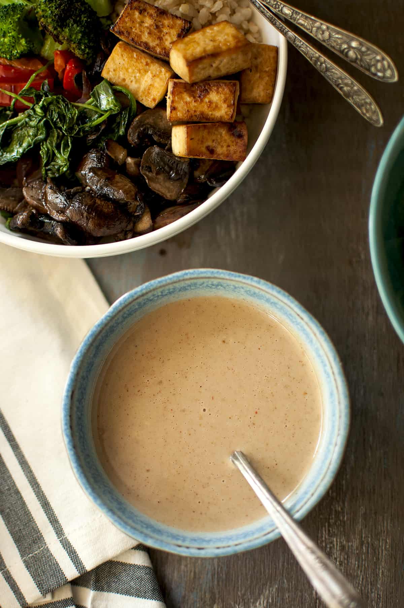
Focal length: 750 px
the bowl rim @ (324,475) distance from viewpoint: 308 mm.
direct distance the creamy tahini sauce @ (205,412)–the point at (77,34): 170 mm.
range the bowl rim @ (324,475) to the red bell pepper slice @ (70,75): 203 mm.
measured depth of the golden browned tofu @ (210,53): 307 mm.
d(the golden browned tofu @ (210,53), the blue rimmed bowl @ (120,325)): 119 mm.
